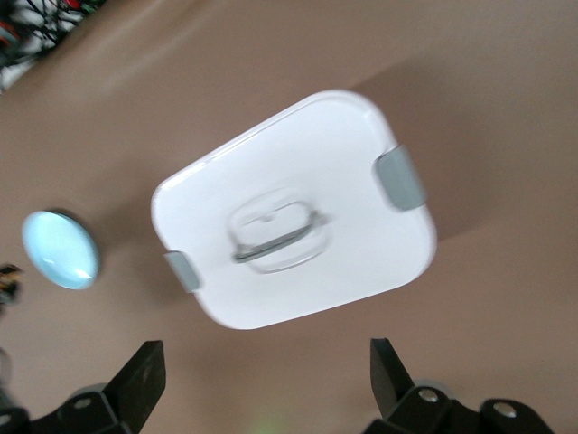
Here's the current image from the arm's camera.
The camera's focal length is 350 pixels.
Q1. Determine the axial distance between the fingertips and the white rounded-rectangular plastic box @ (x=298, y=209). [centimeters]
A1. 25.4 cm

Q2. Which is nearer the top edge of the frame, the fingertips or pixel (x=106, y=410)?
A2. the fingertips

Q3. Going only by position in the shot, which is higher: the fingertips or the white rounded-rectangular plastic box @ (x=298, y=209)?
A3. the white rounded-rectangular plastic box @ (x=298, y=209)

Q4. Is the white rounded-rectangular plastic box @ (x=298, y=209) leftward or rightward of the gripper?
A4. right

